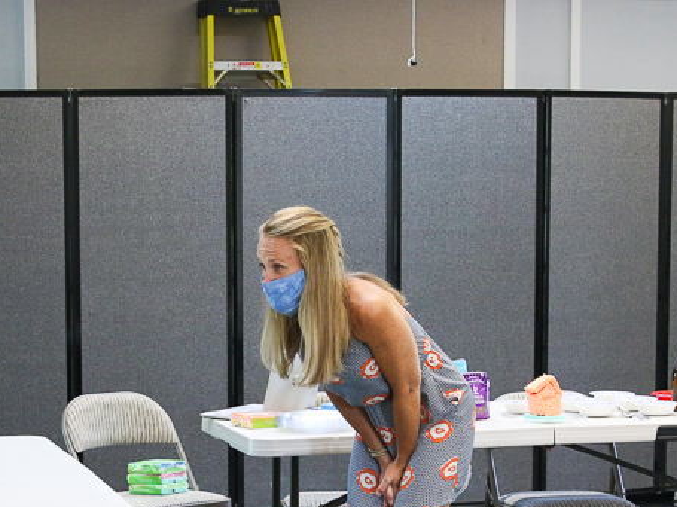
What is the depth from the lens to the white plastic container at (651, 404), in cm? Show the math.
Edge pixels: (619, 405), (676, 406)
Actual span parallel to the image plane ≈ 18.4 cm
Span in pixels = sqrt((676 - 619)^2 + (406 - 405)^2) = 57 px
Focal length ≈ 1450 px
Depth = focal length * actual span / span in pixels = 1450 * 18.4 / 57 = 468.1 cm
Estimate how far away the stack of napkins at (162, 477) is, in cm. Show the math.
Edge pixels: (127, 477), (188, 477)
Actual span parallel to the image plane ≈ 20.1 cm
Span in pixels = 188 - 127 = 61 px
Depth = focal length * actual span / span in pixels = 1450 * 20.1 / 61 = 477.8 cm
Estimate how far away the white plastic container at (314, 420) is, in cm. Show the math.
Edge pixels: (277, 420), (346, 420)
Actual span parallel to the image plane ≈ 21.0 cm
Span in pixels = 346 - 277 = 69 px
Depth = focal length * actual span / span in pixels = 1450 * 21.0 / 69 = 441.3 cm
